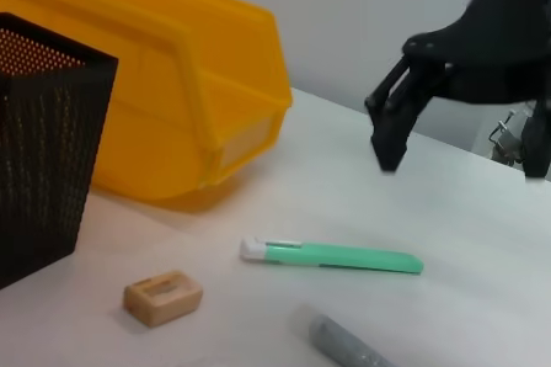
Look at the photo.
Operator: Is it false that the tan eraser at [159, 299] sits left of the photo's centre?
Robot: no
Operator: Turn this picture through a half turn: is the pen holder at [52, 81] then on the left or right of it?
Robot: right
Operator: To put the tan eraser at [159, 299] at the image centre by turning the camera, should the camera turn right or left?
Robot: left
